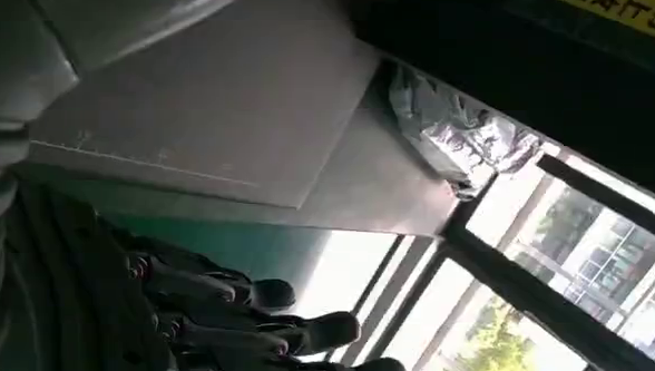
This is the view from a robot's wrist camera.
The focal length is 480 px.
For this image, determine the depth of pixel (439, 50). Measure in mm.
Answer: About 317 mm.
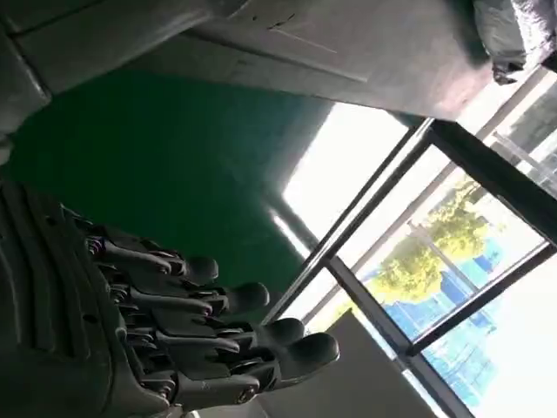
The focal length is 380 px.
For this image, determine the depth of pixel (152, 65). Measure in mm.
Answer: About 210 mm.
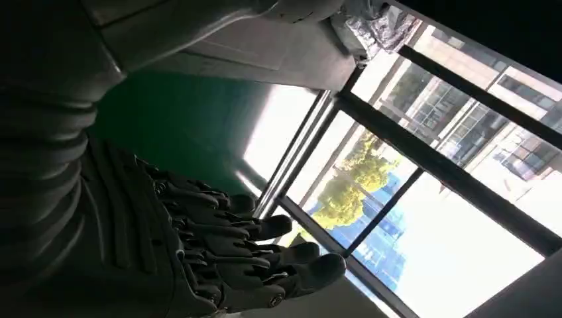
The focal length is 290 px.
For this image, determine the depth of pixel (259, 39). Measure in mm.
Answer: About 368 mm.
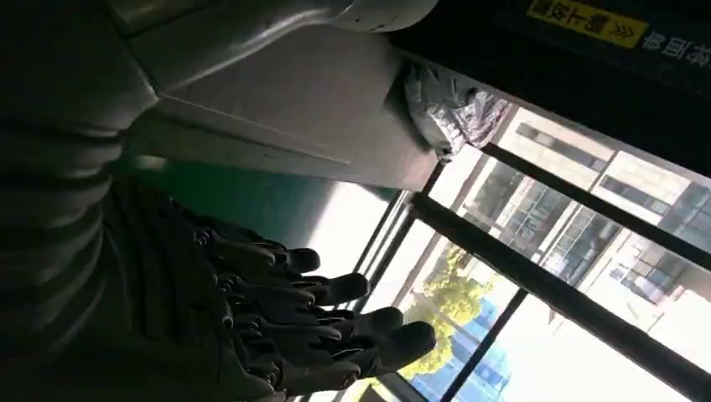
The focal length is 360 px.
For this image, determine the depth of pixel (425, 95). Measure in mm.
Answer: About 474 mm.
